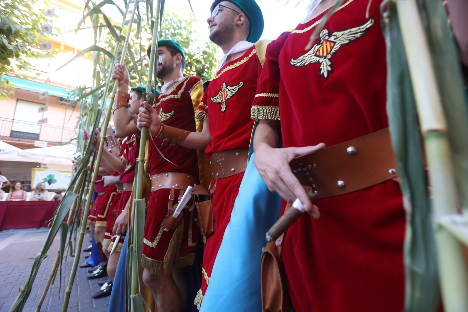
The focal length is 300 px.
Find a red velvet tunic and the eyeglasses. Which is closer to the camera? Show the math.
Red velvet tunic: at (227, 137), depth ≈ 120.0 cm
Eyeglasses: at (217, 10), depth ≈ 147.6 cm
Comparison: 120.0 < 147.6
Closer: red velvet tunic
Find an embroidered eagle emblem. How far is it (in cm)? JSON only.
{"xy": [330, 47], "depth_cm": 70.9}
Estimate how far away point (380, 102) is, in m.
0.635
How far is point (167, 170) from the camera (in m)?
1.607
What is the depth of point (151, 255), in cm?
142.3
